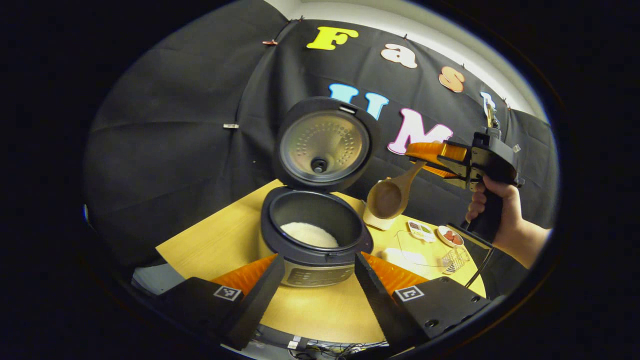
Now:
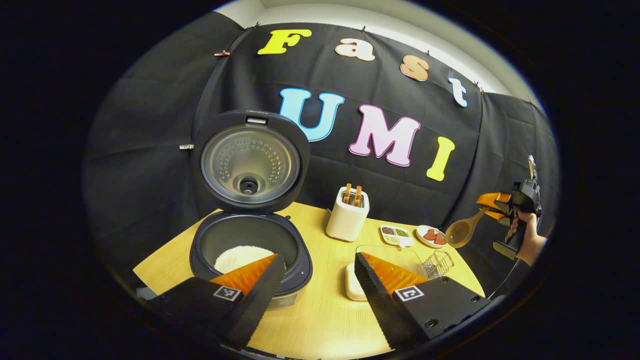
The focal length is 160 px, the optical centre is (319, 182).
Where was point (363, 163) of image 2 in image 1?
[399, 161]
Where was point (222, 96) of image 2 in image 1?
[270, 83]
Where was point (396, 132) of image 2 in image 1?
[431, 137]
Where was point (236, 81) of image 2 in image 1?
[286, 71]
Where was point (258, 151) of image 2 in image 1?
[337, 135]
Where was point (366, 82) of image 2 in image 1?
[409, 88]
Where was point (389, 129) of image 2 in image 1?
[425, 133]
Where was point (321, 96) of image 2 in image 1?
[367, 95]
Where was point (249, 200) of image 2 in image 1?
[314, 178]
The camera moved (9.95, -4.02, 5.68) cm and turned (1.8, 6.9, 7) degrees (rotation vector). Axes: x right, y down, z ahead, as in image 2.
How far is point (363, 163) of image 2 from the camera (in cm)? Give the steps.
Same point in image 1: (399, 161)
Lens distortion: too large to triangulate
Depth ≈ 76.3 cm
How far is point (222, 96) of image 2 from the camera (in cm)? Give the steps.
Same point in image 1: (270, 83)
Lens distortion: too large to triangulate
Depth ≈ 66.7 cm
